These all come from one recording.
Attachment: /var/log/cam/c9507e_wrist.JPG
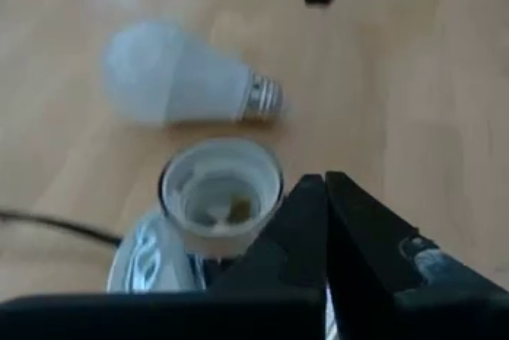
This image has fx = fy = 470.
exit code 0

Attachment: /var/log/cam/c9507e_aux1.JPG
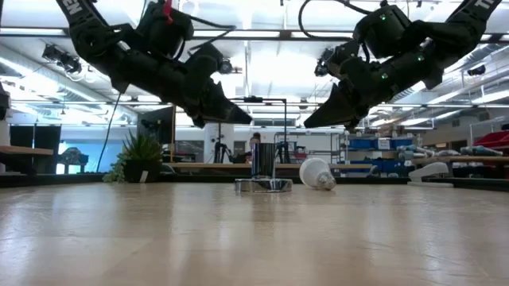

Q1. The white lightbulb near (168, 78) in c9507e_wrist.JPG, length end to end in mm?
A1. 78

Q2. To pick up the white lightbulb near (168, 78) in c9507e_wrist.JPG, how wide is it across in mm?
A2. 49

